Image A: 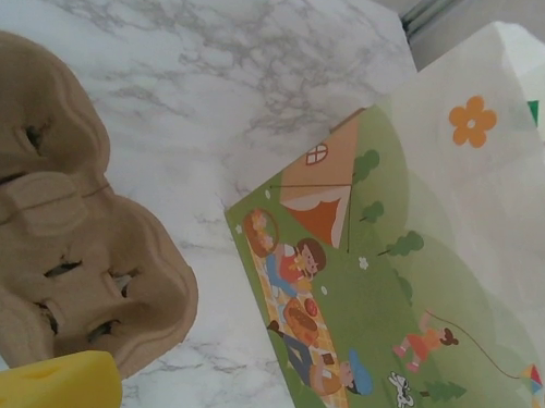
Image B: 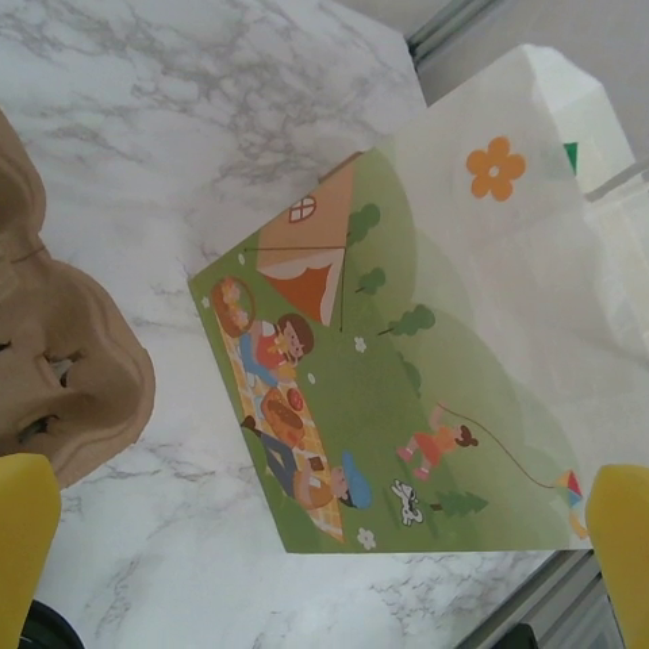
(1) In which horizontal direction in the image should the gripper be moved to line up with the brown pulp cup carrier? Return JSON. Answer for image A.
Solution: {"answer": "left"}
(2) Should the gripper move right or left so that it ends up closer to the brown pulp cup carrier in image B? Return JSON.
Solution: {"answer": "left"}
